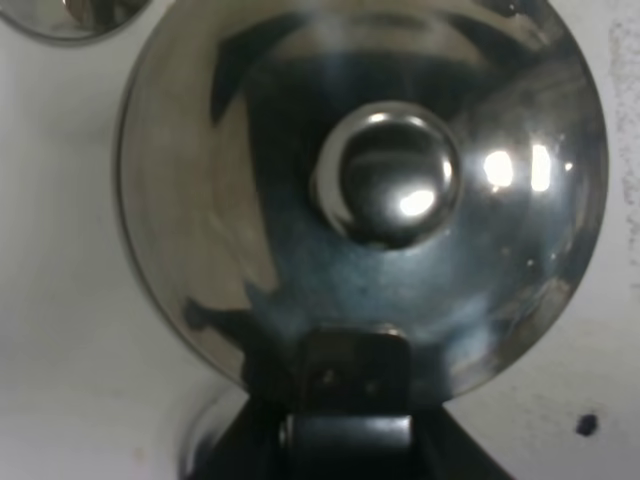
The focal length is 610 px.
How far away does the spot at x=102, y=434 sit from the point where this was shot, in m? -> 0.277 m
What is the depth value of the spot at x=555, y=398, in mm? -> 235 mm
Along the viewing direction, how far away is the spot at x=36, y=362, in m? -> 0.279 m
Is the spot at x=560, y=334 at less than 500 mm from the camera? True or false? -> true
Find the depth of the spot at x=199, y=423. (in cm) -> 26.7 cm
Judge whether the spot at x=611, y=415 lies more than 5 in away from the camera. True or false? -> true
